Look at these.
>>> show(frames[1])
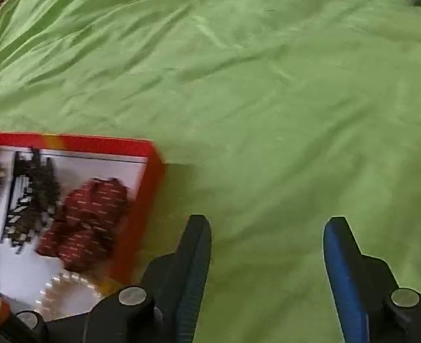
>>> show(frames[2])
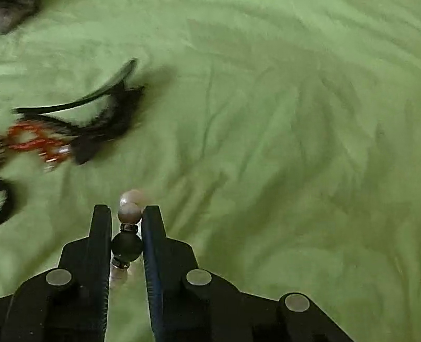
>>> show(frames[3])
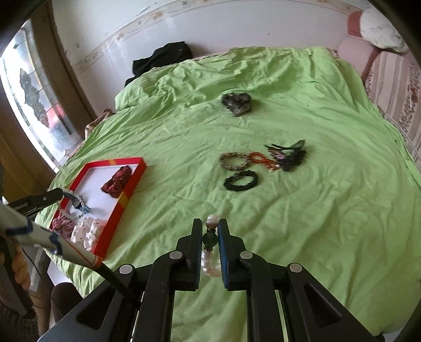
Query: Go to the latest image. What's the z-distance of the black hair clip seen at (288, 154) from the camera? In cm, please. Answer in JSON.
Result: {"result_cm": 29}
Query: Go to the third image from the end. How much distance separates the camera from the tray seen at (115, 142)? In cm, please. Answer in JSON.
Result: {"result_cm": 31}
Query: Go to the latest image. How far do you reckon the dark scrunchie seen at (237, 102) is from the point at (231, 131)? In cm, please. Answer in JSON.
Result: {"result_cm": 11}
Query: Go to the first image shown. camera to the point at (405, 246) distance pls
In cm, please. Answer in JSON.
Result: {"result_cm": 21}
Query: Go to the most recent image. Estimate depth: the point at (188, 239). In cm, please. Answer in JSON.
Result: {"result_cm": 9}
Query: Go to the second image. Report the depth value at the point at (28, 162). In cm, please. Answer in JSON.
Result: {"result_cm": 23}
